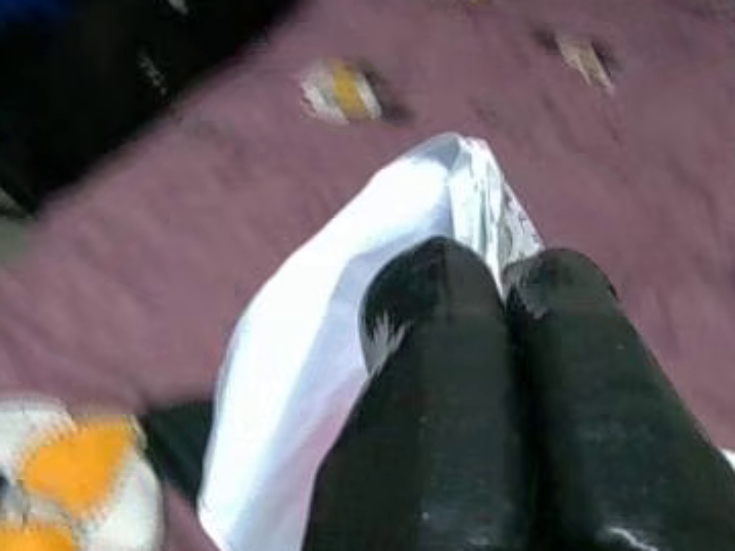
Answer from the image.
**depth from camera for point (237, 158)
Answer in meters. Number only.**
0.80

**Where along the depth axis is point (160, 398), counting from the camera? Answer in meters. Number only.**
0.55

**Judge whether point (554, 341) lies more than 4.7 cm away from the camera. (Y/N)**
Y

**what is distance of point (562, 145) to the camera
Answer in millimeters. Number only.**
879

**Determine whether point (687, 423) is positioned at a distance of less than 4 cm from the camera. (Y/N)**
N

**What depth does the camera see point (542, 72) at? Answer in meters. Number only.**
1.00

